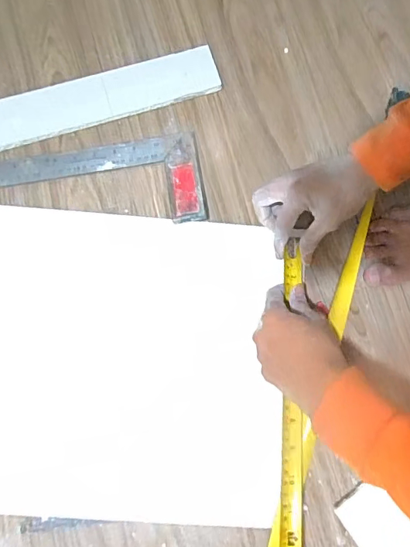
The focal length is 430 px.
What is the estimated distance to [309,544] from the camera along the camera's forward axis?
0.492 meters

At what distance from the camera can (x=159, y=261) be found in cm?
57.1

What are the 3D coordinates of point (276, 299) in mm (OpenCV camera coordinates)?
(76, 26, 441)

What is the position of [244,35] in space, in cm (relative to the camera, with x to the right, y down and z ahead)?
(5.6, -33.0, 57.2)

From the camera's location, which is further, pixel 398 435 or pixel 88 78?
pixel 88 78

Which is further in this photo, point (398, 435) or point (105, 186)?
point (105, 186)

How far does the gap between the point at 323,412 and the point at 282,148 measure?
1.121 feet

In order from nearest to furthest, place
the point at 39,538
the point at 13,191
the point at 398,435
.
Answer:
the point at 398,435
the point at 39,538
the point at 13,191

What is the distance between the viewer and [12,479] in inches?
20.89

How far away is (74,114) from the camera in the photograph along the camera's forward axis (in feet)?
1.877

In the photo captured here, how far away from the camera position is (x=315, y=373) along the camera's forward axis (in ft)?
1.252

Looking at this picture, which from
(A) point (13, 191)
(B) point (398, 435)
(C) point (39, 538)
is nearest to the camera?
(B) point (398, 435)

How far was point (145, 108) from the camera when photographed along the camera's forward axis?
1.875ft

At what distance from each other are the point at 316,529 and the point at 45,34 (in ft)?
2.310

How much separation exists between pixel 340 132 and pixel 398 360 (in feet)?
0.983

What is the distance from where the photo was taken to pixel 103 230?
0.561 meters

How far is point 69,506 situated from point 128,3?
63.5cm

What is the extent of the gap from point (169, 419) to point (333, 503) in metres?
0.215

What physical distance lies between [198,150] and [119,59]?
0.180 meters

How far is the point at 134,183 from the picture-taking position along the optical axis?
56.4 cm

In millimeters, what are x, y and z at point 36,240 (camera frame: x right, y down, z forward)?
(-206, -44, 571)

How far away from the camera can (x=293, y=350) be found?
39.4 cm

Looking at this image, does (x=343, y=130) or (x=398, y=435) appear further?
(x=343, y=130)
